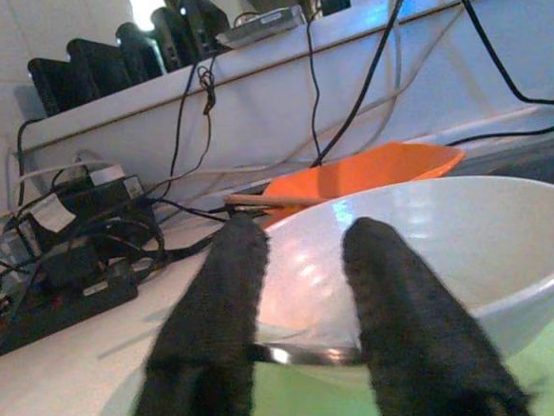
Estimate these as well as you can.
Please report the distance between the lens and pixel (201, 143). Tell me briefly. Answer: The camera is separated from pixel (201, 143) by 0.61 m.
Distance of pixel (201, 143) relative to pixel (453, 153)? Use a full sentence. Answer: A straight line from pixel (453, 153) to pixel (201, 143) would be 0.39 m long.
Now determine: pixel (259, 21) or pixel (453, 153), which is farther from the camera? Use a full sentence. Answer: Seen from the camera, of pixel (259, 21) and pixel (453, 153) the further one is pixel (259, 21).
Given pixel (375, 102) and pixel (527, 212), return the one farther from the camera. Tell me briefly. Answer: For pixel (375, 102) versus pixel (527, 212), the deeper object is pixel (375, 102).
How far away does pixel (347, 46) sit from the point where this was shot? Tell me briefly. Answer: Judging by eye, pixel (347, 46) is 0.53 m from the camera.
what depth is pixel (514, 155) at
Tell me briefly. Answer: Pixel (514, 155) sits 0.48 m from the camera.
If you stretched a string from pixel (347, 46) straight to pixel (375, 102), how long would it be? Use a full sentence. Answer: A string stretched from pixel (347, 46) to pixel (375, 102) would measure 0.09 m.
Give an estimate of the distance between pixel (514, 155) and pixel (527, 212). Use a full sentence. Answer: A string stretched from pixel (514, 155) to pixel (527, 212) would measure 0.36 m.
